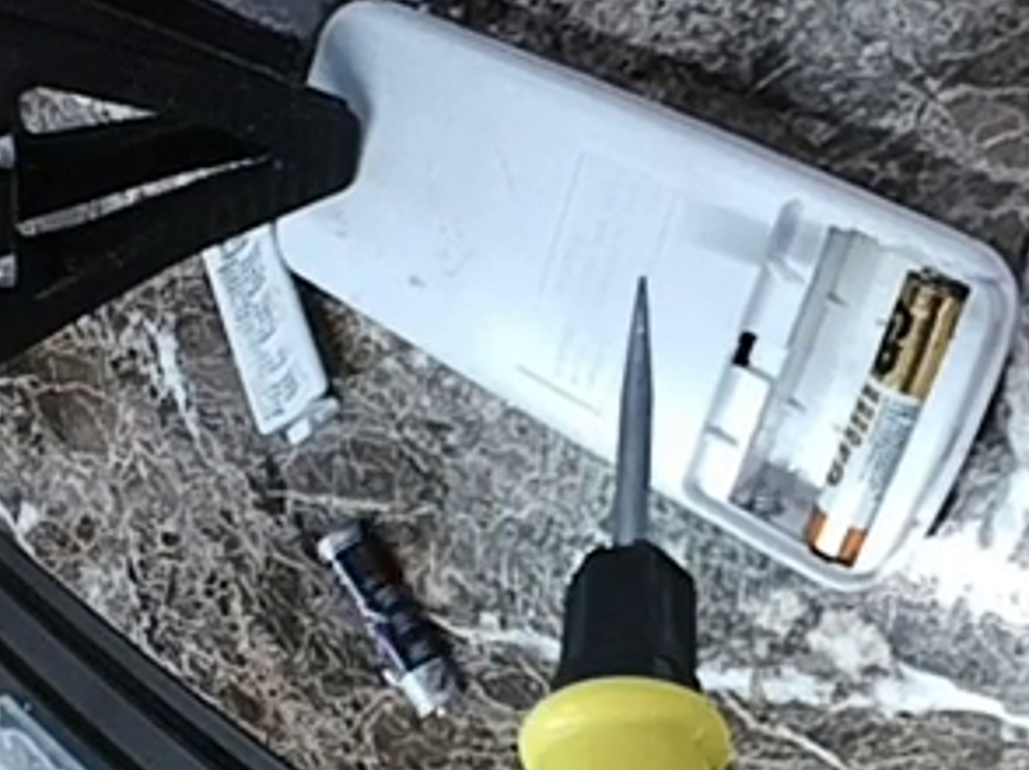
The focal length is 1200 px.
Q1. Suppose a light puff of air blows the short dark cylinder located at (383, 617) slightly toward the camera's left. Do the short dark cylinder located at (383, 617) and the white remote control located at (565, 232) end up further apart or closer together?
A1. further apart

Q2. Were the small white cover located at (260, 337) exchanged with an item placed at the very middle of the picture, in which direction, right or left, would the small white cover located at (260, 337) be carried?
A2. right

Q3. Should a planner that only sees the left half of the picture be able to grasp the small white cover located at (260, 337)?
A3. yes

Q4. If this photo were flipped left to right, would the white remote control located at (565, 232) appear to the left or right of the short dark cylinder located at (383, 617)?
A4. left

